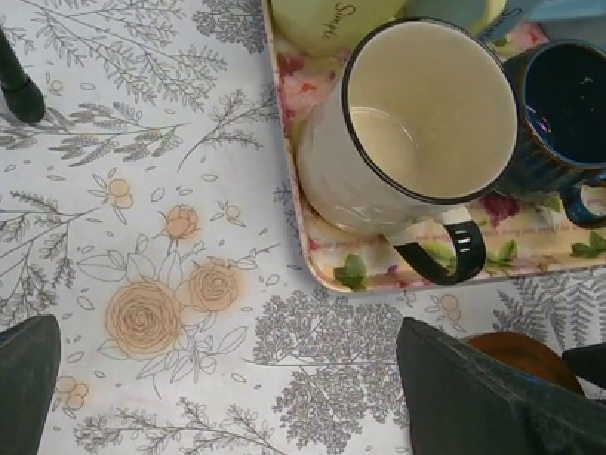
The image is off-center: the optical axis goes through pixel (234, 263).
To reach the dark blue cup, what x, y, z offset in centimeters should be added to the fingertip position? Axes are the camera's: x right, y down, z forward.
Answer: (19.6, -11.0, 17.8)
